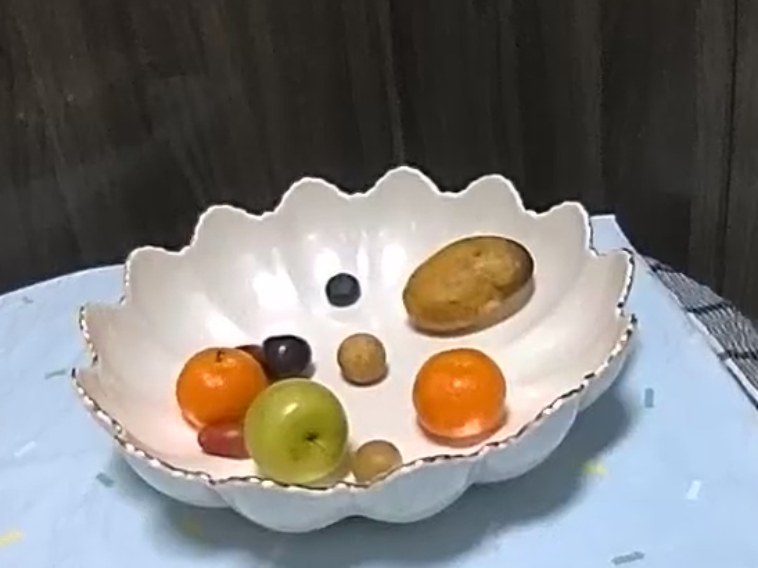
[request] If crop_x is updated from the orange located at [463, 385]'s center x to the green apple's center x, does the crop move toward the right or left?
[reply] left
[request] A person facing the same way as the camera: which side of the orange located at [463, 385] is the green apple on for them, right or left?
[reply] left
